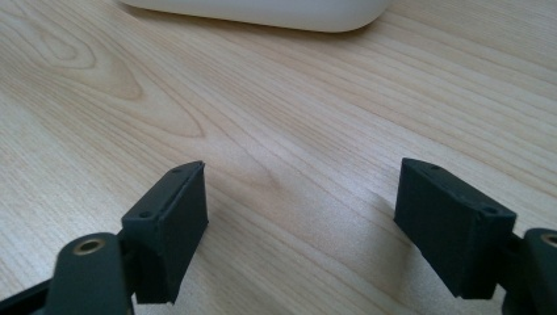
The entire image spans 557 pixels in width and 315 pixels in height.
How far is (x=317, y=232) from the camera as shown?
0.116 metres

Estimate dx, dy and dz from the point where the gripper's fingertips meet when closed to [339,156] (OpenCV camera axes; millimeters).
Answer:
(20, -7, 21)

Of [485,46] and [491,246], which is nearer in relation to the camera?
[491,246]

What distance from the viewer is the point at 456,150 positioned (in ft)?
0.437

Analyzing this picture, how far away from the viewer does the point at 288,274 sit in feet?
0.357

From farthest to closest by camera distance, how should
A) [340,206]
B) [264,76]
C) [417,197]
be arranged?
1. [264,76]
2. [340,206]
3. [417,197]

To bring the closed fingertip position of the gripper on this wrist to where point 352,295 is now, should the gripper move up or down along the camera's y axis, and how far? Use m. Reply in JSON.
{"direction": "down", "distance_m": 0.045}

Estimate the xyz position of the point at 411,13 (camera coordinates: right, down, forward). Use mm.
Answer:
(87, -93, 184)

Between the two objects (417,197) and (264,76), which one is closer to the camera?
(417,197)

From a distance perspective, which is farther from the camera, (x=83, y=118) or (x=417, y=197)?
(x=83, y=118)

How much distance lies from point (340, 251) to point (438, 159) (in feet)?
0.209

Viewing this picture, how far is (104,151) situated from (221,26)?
0.103m

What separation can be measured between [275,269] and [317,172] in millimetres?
45

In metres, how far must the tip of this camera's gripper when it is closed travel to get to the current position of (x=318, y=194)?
0.018

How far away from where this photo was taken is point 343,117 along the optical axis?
0.472 ft

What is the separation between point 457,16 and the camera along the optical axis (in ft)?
0.597

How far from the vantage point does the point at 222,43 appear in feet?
0.567

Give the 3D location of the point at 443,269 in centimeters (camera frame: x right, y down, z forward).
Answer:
(4.4, 3.0, 7.5)

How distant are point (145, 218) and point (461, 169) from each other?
5.13 inches

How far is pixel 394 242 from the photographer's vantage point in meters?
0.114

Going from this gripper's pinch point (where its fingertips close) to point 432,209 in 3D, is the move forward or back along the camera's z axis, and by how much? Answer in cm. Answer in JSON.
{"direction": "back", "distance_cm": 3.4}

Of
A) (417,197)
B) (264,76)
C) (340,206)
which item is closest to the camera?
(417,197)

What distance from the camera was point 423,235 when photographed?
8.3 cm

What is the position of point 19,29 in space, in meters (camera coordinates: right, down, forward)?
(-0.169, -0.083, 0.186)

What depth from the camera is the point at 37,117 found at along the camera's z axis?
14.9 centimetres

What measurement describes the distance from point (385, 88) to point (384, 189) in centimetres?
5.9

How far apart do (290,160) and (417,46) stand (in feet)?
0.355
